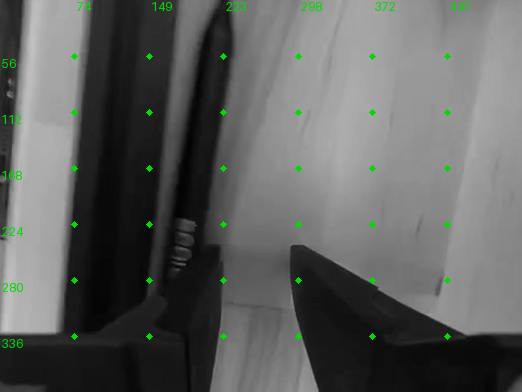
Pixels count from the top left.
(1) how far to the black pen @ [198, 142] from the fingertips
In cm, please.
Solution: 4.1 cm
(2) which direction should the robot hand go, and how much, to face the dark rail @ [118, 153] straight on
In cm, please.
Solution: Left: 3.8 cm, up: 3.5 cm
